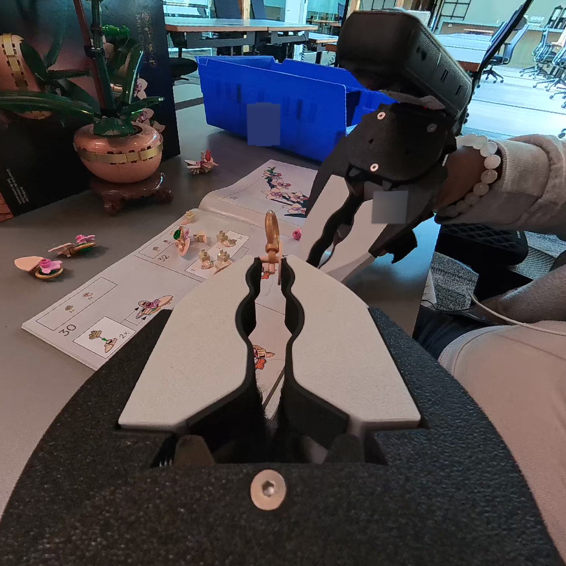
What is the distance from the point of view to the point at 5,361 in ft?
0.579

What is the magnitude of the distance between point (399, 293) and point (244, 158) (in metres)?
0.325

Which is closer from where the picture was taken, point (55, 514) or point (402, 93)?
point (55, 514)

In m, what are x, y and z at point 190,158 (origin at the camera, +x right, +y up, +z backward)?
(-0.140, 0.189, -0.448)

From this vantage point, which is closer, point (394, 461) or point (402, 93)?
point (394, 461)

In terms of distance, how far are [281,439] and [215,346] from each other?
10.7cm

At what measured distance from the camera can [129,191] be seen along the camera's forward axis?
30.3 cm

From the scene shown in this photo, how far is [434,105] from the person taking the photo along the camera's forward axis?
0.200 metres

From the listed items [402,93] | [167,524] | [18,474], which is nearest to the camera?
[167,524]

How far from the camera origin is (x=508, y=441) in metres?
0.212

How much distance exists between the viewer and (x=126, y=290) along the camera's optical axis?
0.231 m

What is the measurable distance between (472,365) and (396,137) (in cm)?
19.4

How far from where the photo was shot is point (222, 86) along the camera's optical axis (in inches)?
19.08

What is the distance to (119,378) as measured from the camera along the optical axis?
7.2 centimetres

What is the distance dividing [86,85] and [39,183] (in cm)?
11.1

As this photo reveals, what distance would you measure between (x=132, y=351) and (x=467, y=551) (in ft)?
0.254

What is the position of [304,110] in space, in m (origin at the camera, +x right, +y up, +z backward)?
(0.029, 0.245, -0.427)

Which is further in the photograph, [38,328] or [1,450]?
[38,328]

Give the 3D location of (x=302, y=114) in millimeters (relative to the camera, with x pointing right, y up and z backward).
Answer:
(27, 242, -431)

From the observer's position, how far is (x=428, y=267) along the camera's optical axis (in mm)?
295

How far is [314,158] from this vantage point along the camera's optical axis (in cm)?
46.4

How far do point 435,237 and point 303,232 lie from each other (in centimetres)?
17.5

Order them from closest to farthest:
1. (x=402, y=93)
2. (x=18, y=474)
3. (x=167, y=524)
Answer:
(x=167, y=524)
(x=18, y=474)
(x=402, y=93)
